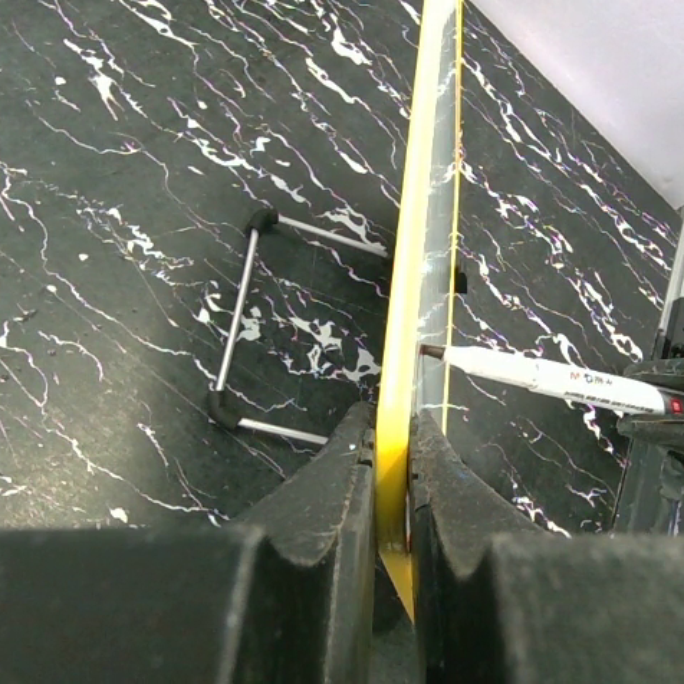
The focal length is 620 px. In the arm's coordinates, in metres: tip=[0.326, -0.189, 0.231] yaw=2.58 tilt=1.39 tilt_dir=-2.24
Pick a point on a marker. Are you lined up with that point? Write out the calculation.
Marker: at (562, 381)
Going straight down, the gripper lands at: (163, 550)
Offset right in the picture ≈ 0.053 m
Offset up in the picture ≈ 0.021 m
Picture right, in the arm's axes = (cos(yaw), sin(yaw)) = (cos(2.58), sin(2.58)) = (-0.846, 0.533)
Picture up, in the arm's axes = (-sin(yaw), cos(yaw)) = (-0.533, -0.846)
Move = offset right × picture right + offset up × picture up = 0.053 × (-0.846, 0.533) + 0.021 × (-0.533, -0.846) = (-0.056, 0.010) m
Goal = tip + move = (0.326, -0.189) + (-0.056, 0.010) = (0.270, -0.179) m
Distance to move = √((-0.056)² + 0.010²) = 0.057 m
Lined up (within 0.02 m)? 0.057 ≥ 0.02, so no
